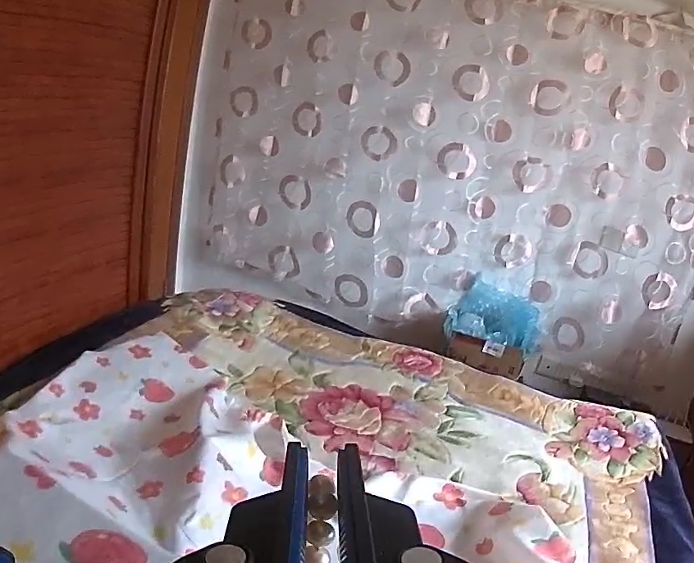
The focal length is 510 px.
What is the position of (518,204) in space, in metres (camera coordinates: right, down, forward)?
(0.679, -0.314, 1.912)

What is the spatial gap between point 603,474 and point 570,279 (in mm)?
1023

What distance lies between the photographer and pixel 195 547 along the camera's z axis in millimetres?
587

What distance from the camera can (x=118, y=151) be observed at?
1165mm

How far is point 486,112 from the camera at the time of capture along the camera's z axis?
6.072 ft

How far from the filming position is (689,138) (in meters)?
1.58

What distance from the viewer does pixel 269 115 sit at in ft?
6.93

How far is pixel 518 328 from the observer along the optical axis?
1.93 meters

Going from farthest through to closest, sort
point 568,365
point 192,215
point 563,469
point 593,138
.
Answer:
point 192,215 > point 568,365 > point 593,138 > point 563,469

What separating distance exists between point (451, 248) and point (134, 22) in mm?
1450

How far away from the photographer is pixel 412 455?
1021 millimetres

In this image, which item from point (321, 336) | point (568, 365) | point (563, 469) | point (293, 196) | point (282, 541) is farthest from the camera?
point (293, 196)

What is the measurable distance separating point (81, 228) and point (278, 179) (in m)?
1.16

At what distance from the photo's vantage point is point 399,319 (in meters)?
2.17

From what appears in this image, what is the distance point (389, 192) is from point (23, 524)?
1.85m

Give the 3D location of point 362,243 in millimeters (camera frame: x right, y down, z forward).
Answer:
(68, -159, 2130)

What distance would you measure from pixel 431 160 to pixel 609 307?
36.46 inches

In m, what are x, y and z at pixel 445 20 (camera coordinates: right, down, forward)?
(0.397, -1.043, 1.796)

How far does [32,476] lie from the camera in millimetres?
415

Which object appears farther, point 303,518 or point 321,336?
point 321,336

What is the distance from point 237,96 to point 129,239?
43.45 inches

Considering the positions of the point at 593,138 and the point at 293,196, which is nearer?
the point at 593,138

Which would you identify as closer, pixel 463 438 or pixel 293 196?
pixel 463 438
